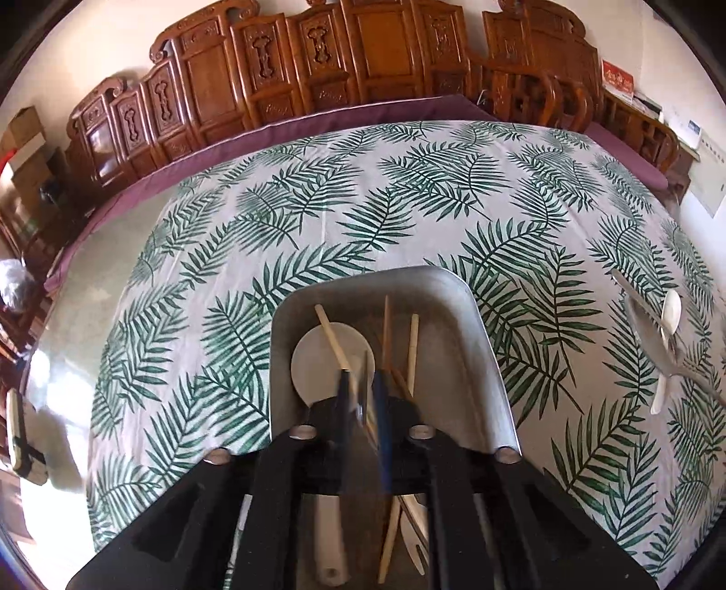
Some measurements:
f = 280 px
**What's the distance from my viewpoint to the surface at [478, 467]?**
6.7 cm

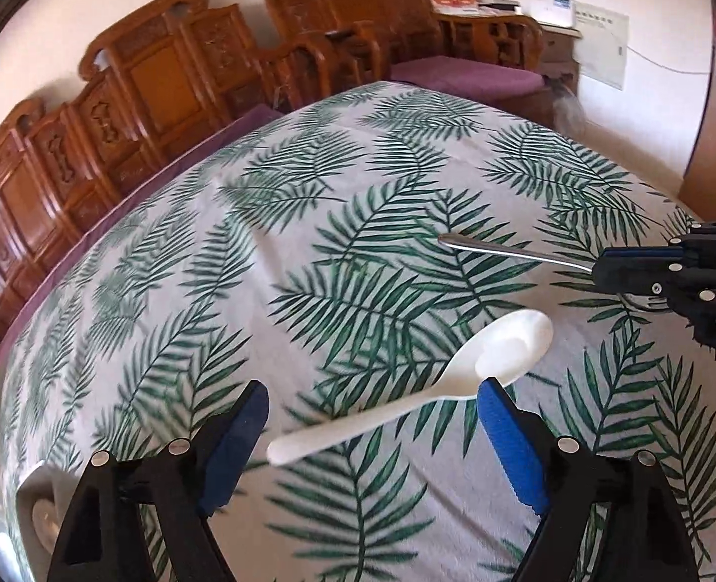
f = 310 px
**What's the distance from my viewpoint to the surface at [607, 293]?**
14.8 cm

